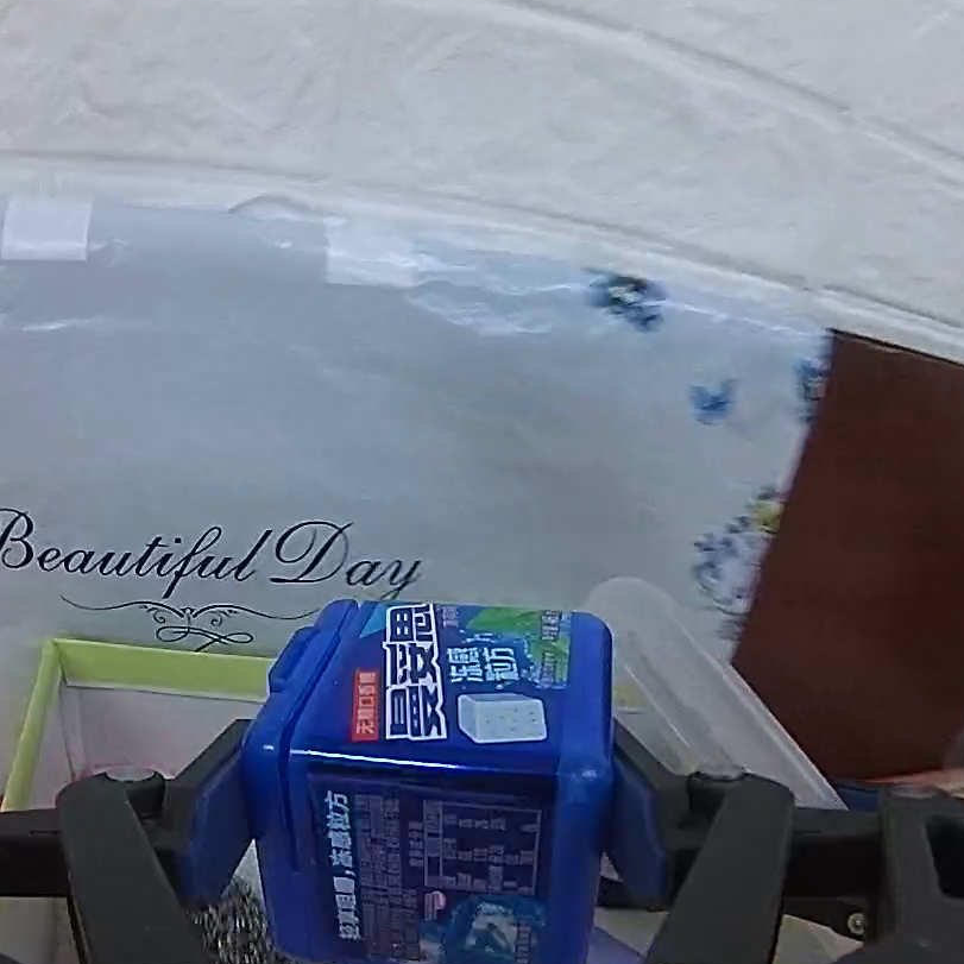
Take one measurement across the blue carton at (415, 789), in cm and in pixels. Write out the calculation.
Actual size ~ 5.2 cm
Edges: (246, 783), (608, 797)
Apparent size = sqrt((608 - 246)**2 + (797 - 783)**2) = 362 px
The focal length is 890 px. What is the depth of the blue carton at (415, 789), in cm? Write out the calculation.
Distance from the camera = focal length * actual size / apparent size = 890 * 5.2 / 362 = 12.8 cm
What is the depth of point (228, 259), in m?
0.27
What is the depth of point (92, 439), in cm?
28.5
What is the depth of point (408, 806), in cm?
12.0
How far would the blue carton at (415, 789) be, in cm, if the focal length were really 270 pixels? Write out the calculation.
Distance from the camera = focal length * actual size / apparent size = 270 * 5.2 / 362 = 3.9 cm
